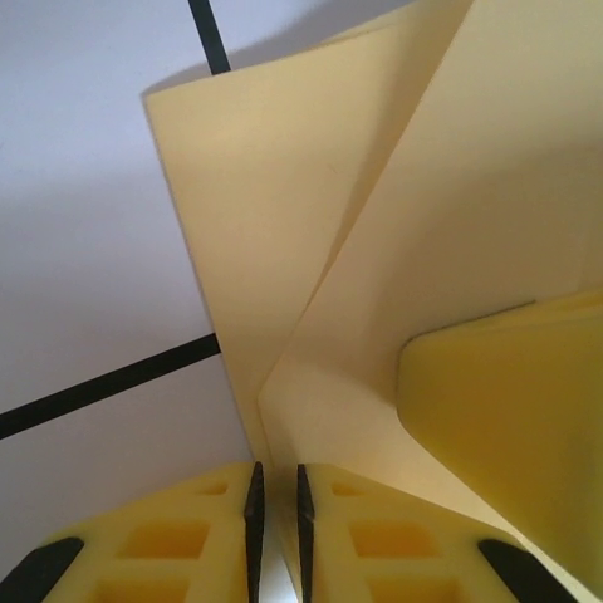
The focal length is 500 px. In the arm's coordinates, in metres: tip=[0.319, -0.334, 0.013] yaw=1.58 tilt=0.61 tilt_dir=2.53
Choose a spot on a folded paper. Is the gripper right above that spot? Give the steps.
Folded paper: at (289, 226)
Where the gripper would land: (277, 481)
Offset right in the image ≈ 0.001 m
Offset up in the image ≈ 0.049 m
Image right, in the arm's axes = (cos(yaw), sin(yaw)) = (cos(1.58), sin(1.58)) = (-0.009, 1.000)
Image up, in the arm's axes = (-sin(yaw), cos(yaw)) = (-1.000, -0.009)
Move = offset right × image right + offset up × image up = 0.001 × (-0.009, 1.000) + 0.049 × (-1.000, -0.009) = (-0.049, 0.001) m
New position = tip + move = (0.319, -0.334) + (-0.049, 0.001) = (0.270, -0.333) m
Distance to move = √((-0.049)² + 0.001²) = 0.049 m
Lined up (within 0.02 m)? 0.049 ≥ 0.02, so no
